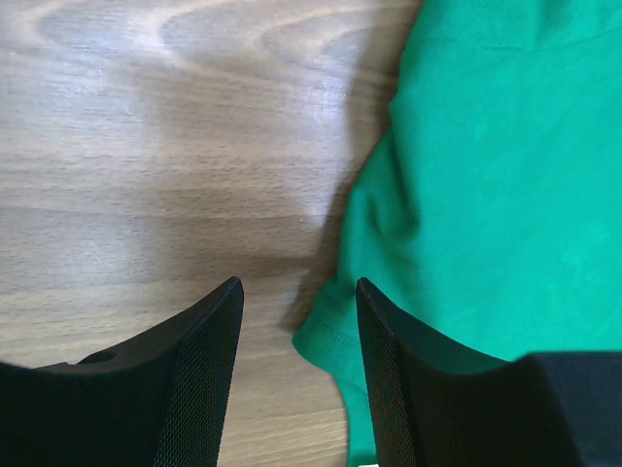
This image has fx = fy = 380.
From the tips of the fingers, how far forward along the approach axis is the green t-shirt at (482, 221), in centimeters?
3.4
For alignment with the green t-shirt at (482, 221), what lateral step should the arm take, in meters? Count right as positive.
0.082
